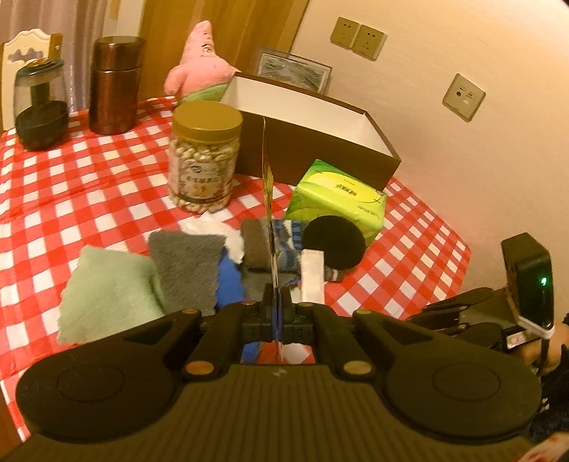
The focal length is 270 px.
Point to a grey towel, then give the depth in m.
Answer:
(185, 267), 0.229 m

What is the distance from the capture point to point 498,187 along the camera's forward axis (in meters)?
0.475

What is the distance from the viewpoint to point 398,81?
56.9 cm

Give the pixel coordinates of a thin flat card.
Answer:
(267, 184)

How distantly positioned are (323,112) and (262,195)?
12.76 inches

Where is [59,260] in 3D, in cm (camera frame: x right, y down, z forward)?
(-27.5, 3.7, 24.2)

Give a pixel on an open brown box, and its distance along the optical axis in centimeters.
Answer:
(321, 142), 42.4 centimeters

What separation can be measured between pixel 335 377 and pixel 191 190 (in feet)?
1.094

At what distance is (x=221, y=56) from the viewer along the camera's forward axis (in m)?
0.625

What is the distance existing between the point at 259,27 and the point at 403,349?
84.3 cm

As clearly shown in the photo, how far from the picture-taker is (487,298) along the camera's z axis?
0.670ft

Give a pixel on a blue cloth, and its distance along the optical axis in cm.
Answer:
(230,282), 24.8 cm

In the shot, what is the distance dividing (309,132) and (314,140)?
0.055 feet

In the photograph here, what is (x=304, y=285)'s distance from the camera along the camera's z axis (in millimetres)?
319

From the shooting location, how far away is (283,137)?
1.366 ft

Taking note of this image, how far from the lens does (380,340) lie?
7.1 centimetres

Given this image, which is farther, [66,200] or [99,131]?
[99,131]

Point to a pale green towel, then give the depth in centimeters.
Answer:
[105,289], 21.0 centimeters

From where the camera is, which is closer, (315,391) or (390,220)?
(315,391)

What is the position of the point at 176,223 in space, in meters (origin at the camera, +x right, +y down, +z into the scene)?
(-0.150, -0.010, 0.353)

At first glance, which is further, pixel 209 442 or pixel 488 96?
pixel 488 96

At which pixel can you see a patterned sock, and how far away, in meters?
[286,245], 0.348 meters

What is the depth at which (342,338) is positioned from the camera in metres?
0.073
